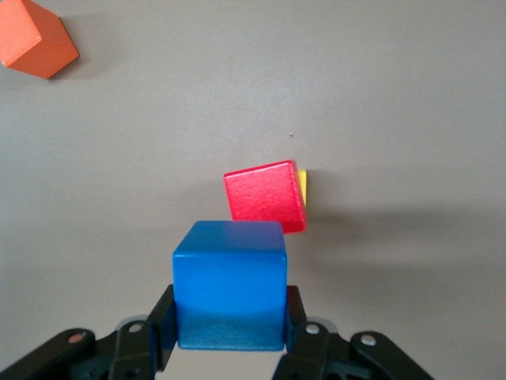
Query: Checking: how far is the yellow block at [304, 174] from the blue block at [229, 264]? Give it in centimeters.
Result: 16.5 cm
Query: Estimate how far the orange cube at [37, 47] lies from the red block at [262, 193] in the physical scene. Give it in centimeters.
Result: 26.5 cm
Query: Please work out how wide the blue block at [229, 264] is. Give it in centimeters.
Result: 4.9 cm
